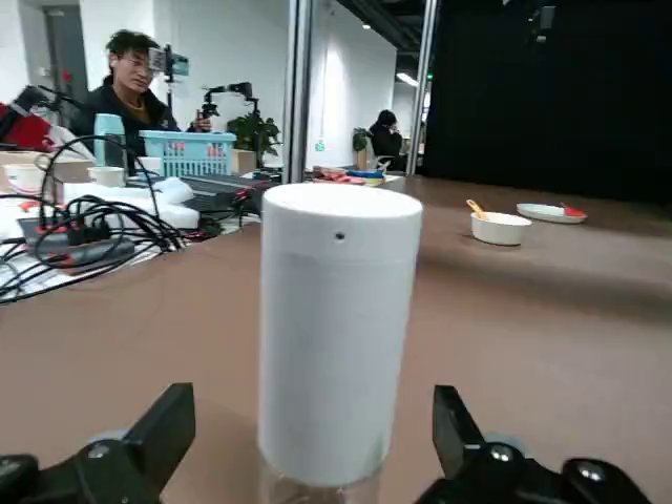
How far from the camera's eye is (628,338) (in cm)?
45.5

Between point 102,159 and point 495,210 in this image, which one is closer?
point 102,159

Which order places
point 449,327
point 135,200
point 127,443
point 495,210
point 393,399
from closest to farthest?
point 127,443 → point 393,399 → point 449,327 → point 135,200 → point 495,210

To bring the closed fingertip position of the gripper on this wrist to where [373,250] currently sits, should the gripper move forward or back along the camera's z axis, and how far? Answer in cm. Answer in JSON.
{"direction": "back", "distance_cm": 2.6}

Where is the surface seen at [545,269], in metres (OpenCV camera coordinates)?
(0.351, 0.019, 0.684)

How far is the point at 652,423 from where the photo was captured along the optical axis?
1.039 feet

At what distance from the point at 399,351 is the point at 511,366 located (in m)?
0.27

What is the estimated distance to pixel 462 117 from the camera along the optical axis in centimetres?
182.1

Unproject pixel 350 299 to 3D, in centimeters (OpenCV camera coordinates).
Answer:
(0.4, 1.4, 13.4)

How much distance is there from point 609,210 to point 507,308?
113.5 cm

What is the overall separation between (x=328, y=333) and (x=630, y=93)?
1.92 metres

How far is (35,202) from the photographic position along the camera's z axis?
0.83 meters

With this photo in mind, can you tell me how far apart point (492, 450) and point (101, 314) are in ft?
1.43

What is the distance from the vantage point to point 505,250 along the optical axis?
2.578 ft

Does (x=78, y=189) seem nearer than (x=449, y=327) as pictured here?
No

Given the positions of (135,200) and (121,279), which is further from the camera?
(135,200)

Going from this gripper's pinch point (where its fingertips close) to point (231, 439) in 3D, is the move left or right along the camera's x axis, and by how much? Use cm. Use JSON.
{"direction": "left", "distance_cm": 6.3}

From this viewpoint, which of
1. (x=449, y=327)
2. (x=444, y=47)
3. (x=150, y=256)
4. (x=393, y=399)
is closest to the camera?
(x=393, y=399)

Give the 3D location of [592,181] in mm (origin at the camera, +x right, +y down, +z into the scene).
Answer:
(1058, -319, 1677)

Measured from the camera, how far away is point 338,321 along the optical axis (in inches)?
5.38

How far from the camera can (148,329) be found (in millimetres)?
401

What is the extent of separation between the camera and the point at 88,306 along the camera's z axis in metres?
0.44

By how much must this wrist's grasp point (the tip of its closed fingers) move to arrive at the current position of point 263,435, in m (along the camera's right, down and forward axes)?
(-0.023, 0.024, 0.015)

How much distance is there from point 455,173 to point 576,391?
167.0 centimetres

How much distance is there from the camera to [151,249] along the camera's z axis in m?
0.65

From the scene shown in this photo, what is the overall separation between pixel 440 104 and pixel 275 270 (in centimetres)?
191.2

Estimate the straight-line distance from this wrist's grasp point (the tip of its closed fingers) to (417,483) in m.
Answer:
0.14
